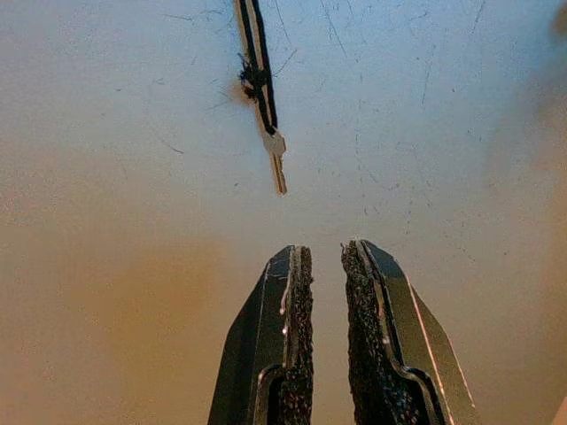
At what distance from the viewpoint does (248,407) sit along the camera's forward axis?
60 mm

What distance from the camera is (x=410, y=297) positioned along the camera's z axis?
0.255ft

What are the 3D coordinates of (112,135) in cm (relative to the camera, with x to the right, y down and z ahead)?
(-7.9, -3.5, 16.2)

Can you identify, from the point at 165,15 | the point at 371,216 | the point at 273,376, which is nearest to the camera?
the point at 273,376

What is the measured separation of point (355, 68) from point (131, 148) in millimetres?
113

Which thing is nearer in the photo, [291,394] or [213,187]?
[291,394]

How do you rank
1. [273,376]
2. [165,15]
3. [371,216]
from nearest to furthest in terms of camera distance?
1. [273,376]
2. [165,15]
3. [371,216]

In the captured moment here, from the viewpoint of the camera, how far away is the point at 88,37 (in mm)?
145

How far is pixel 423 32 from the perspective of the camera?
178 mm

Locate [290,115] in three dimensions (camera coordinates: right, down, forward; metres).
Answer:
(0.002, -0.046, 0.174)

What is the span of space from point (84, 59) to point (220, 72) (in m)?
0.055

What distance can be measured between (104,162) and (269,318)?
12.9 cm

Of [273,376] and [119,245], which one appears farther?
[119,245]

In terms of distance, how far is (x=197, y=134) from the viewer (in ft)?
0.554

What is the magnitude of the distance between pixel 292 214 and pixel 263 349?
0.126 meters

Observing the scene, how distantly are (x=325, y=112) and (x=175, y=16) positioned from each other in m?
0.078

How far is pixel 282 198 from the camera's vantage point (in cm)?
18.9

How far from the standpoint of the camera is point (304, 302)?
0.092 meters

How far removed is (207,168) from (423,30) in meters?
0.127

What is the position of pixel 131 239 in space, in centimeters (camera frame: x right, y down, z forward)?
(-7.7, 1.4, 17.9)

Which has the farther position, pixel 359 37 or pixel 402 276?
pixel 359 37

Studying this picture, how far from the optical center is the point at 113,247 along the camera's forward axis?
179 millimetres

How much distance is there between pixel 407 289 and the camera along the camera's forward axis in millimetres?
80
